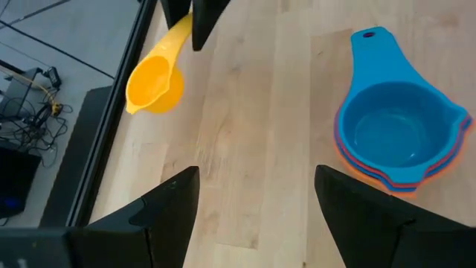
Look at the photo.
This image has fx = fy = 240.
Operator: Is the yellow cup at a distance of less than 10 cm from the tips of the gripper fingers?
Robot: no
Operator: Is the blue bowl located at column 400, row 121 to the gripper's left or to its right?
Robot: right
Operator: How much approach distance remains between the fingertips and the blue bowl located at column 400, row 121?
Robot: 9 cm
